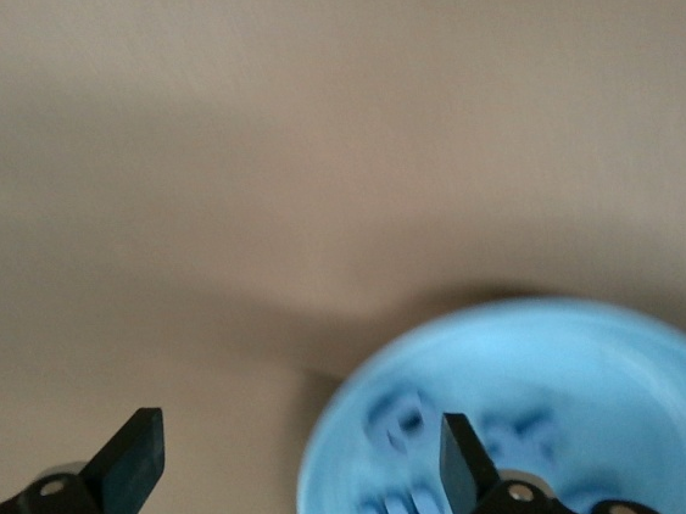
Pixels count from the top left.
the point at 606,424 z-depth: 21.1cm
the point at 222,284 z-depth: 21.3cm
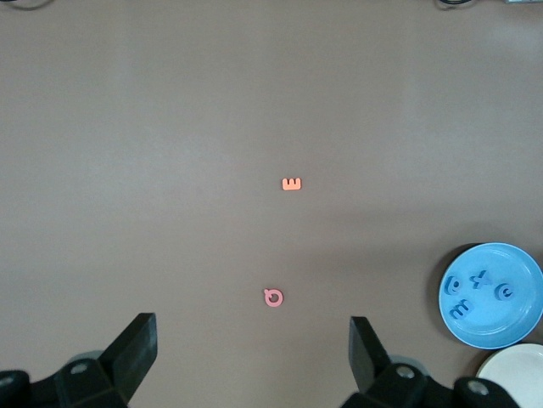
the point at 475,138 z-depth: 60.4cm
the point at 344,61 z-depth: 59.2cm
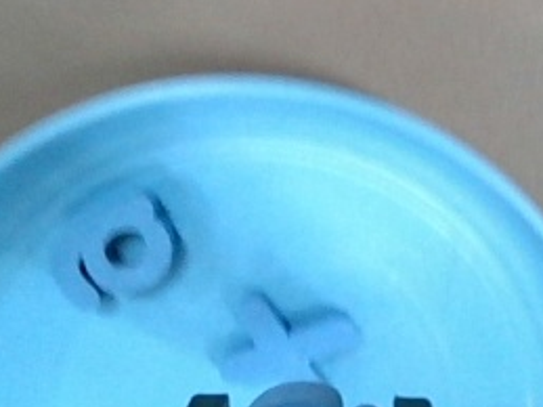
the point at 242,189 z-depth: 21.9cm
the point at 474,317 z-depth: 22.2cm
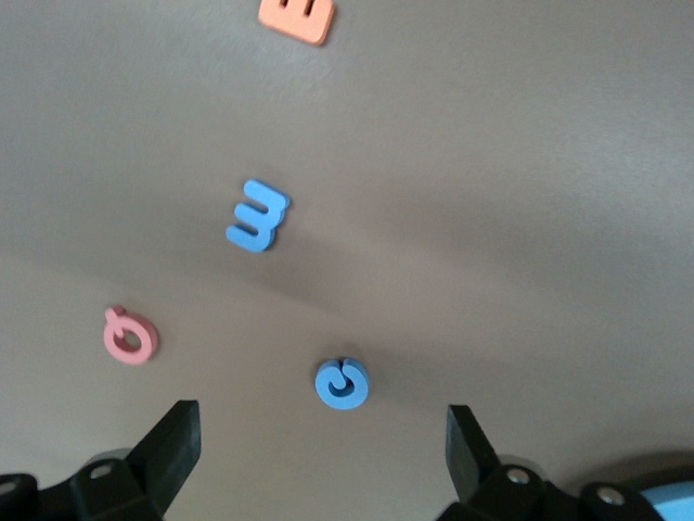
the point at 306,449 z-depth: 28.3cm
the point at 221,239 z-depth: 24.0cm
